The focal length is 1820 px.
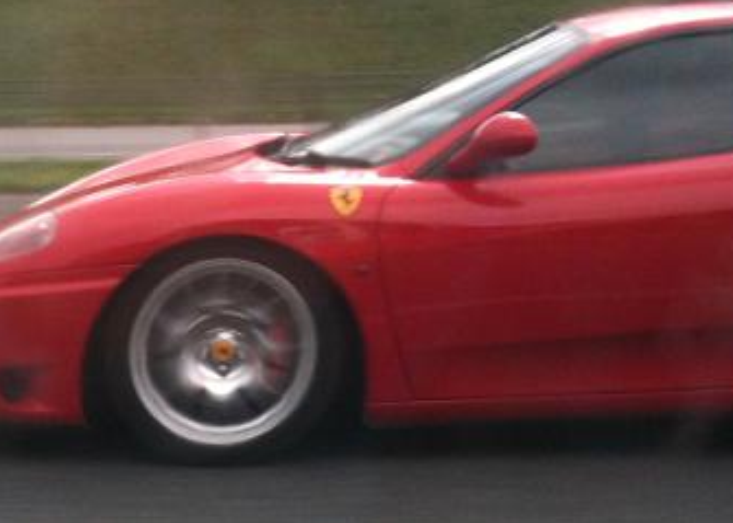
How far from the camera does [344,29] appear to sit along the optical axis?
1069 inches

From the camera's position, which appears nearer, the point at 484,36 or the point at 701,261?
the point at 701,261

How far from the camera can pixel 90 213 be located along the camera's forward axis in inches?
215

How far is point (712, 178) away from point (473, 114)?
0.74 m

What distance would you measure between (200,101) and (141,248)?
991 centimetres

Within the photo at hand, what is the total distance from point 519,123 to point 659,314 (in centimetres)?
69

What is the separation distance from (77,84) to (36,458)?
9641mm

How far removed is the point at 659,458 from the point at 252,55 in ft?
70.8

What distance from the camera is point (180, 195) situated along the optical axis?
5.42 meters

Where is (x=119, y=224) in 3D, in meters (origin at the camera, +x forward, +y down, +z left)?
(5.37, -0.11, 0.72)

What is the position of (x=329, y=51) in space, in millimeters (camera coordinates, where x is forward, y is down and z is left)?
(26529, -3062, 541)

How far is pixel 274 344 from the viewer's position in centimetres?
538

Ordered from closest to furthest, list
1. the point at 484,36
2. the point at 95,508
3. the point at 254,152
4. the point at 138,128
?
the point at 95,508
the point at 254,152
the point at 138,128
the point at 484,36

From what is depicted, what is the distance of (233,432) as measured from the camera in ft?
17.7

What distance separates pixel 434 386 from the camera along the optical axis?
5.30 metres

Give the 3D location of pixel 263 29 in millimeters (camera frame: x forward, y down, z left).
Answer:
(27338, -3479, 1540)

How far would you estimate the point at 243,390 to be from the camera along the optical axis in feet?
17.7

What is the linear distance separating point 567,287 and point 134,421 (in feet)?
4.36

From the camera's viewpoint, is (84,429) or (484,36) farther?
(484,36)

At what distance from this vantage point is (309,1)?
2816 cm

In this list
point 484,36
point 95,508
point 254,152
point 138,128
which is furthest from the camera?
point 484,36

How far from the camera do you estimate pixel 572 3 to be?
2751 centimetres
